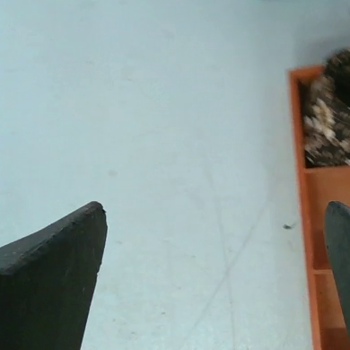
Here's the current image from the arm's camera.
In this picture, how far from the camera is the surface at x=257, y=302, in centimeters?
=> Roughly 37.5 cm
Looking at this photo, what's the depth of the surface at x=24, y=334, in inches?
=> Roughly 3.6 in
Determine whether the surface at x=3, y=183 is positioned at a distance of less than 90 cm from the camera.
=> Yes
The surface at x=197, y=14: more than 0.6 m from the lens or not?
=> No
